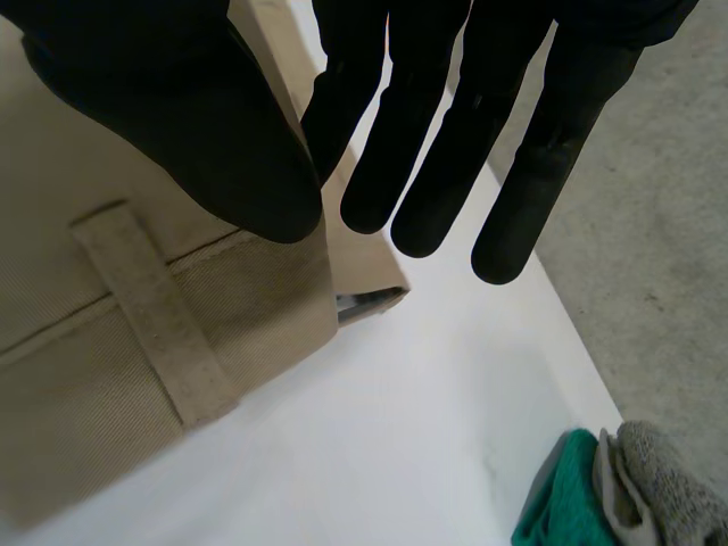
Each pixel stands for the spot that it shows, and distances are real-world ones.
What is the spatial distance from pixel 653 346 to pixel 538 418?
0.931 feet

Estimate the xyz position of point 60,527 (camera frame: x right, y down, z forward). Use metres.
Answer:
(-0.100, 0.086, 0.148)

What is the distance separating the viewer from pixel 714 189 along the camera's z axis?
1.752ft

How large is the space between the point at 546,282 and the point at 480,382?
12.44 inches

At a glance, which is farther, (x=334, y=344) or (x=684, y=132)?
(x=684, y=132)

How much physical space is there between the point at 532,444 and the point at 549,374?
12.2cm

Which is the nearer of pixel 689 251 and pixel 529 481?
pixel 529 481

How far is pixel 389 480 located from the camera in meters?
0.26

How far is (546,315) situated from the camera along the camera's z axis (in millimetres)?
582

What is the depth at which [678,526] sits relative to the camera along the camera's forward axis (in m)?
0.26

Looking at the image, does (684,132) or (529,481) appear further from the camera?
(684,132)

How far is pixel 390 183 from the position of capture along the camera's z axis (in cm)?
13.2

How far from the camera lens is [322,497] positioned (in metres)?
0.22

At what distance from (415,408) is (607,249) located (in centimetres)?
44.8

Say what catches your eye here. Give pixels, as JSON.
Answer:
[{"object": "waistband", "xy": [104, 377]}]

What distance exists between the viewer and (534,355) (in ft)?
1.61

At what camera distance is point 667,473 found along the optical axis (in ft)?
0.98

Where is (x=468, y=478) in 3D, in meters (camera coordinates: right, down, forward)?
(0.076, 0.147, 0.314)
